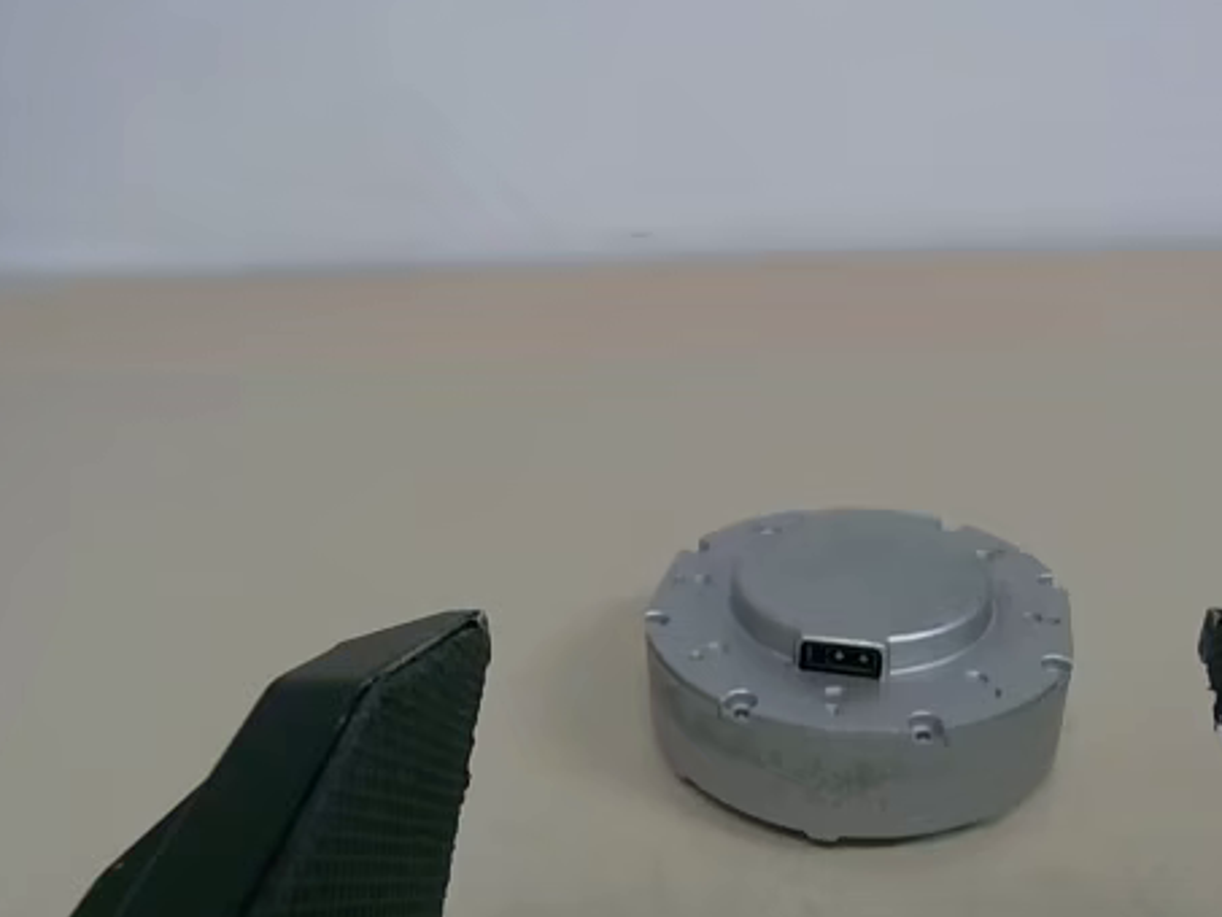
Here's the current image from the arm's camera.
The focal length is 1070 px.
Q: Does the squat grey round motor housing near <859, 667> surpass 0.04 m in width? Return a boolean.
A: True
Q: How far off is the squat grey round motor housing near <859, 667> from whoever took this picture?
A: 20.5 cm.
